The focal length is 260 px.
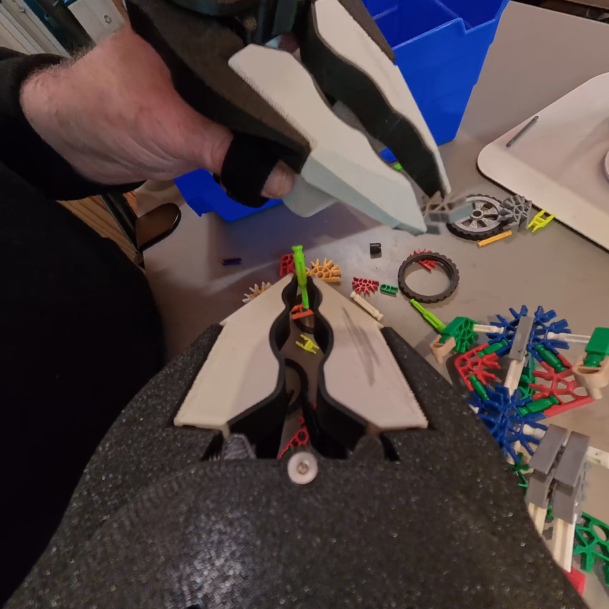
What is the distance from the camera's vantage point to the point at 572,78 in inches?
10.00

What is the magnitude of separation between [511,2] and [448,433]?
55.3 cm

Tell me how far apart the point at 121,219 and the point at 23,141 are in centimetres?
23.7

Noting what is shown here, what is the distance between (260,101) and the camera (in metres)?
0.09

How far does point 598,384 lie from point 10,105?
1.062 feet

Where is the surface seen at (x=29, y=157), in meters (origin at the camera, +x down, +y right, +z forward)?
(-0.098, -0.183, 0.170)

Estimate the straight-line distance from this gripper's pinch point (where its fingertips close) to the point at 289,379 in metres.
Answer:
0.10

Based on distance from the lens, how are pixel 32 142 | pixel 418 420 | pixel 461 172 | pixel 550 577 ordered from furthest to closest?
pixel 461 172
pixel 32 142
pixel 418 420
pixel 550 577

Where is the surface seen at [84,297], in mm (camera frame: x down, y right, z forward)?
(-5, -157, 183)

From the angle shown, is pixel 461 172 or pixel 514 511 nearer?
pixel 514 511

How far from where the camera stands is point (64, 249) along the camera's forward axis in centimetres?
18.5

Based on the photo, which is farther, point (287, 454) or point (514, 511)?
point (287, 454)

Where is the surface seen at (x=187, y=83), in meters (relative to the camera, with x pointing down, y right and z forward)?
(-0.076, -0.040, 0.088)

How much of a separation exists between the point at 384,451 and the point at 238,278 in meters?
0.24

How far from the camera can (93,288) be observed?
193 mm

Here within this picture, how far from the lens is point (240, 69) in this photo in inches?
3.52

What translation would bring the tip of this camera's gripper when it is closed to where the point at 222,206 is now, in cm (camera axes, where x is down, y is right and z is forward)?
(-9.5, -9.2, 13.1)

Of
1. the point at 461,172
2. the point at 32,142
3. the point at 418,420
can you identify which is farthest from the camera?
the point at 461,172

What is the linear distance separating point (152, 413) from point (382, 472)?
0.06 m

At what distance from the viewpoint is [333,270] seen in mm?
235

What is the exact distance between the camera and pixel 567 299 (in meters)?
0.18

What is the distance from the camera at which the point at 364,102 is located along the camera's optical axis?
0.12 metres

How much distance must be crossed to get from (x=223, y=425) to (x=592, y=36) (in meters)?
0.49

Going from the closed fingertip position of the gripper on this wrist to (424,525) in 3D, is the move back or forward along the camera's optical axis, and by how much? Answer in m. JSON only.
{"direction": "back", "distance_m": 0.109}

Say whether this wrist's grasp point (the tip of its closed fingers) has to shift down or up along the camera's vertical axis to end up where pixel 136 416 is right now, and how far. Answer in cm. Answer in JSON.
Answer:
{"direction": "down", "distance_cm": 4.3}

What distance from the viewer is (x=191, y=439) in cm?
6.0
